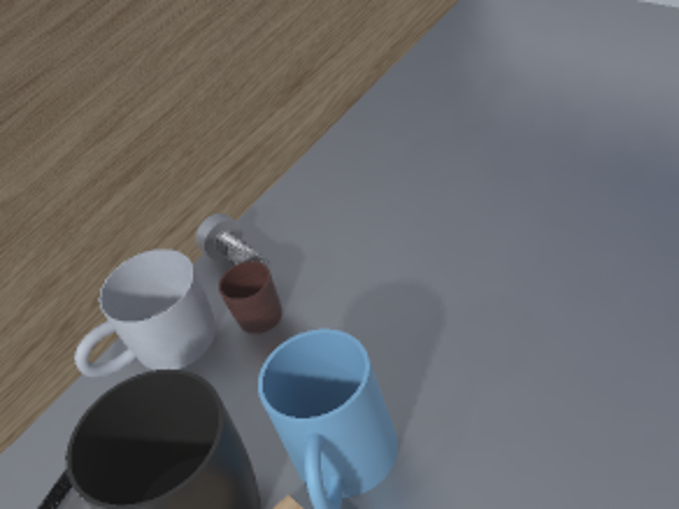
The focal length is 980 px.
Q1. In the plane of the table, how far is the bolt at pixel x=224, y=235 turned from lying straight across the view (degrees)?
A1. 51

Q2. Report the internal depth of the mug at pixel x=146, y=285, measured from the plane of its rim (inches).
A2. 2

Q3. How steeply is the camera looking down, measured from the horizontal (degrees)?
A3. 43

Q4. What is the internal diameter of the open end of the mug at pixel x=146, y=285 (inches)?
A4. 3

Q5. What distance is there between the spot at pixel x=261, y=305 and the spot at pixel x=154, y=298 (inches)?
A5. 4

